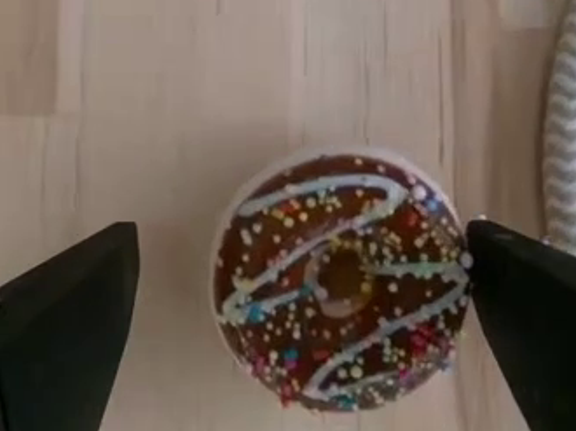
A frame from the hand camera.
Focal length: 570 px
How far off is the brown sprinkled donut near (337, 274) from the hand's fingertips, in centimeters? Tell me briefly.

Around 1.1 cm to the brown sprinkled donut near (337, 274).

